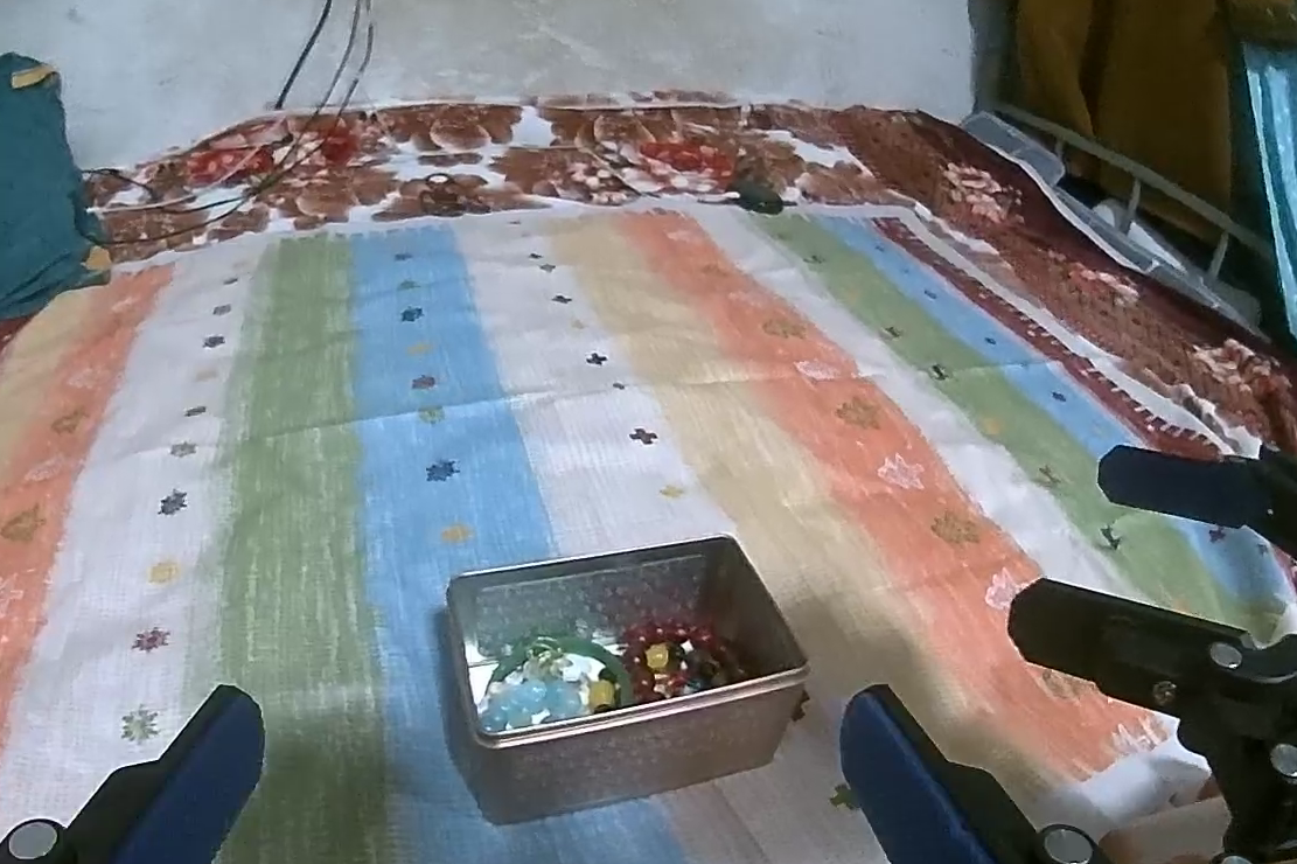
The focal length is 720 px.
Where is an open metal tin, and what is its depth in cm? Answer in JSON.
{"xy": [633, 760], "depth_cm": 28.0}
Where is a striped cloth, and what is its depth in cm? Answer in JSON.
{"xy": [329, 474], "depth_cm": 46.8}
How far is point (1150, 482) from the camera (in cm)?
16.2
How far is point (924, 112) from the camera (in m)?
1.110
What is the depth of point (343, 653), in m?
0.356
